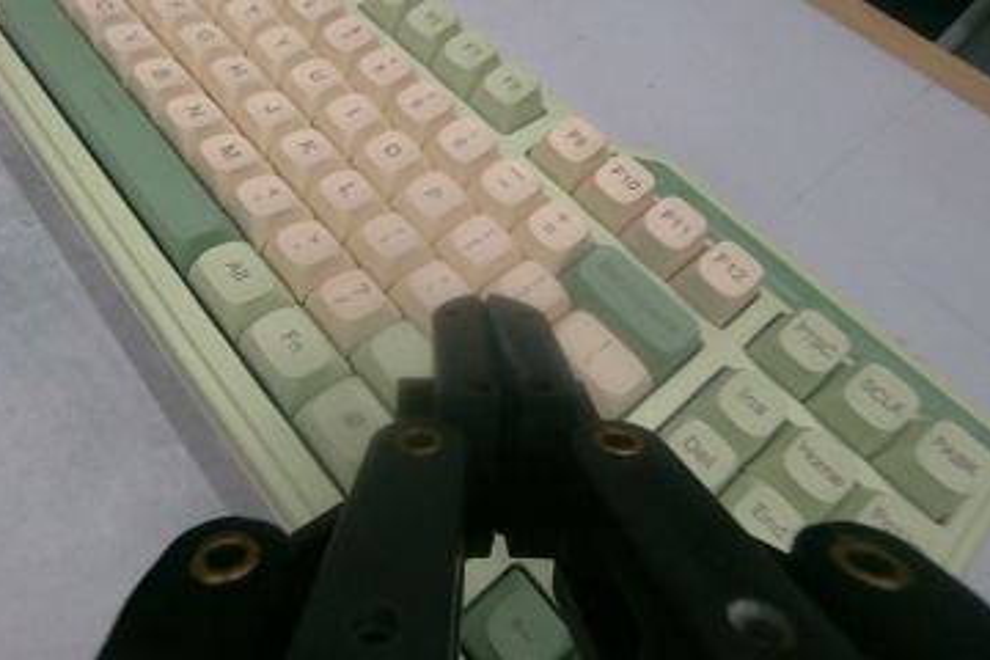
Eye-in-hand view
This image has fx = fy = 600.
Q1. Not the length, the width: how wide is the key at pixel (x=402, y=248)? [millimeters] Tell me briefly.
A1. The width of the key at pixel (x=402, y=248) is 17 millimeters.

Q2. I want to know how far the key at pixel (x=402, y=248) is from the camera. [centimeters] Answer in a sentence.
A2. Measured from the camera, the key at pixel (x=402, y=248) is 15.2 centimeters away.

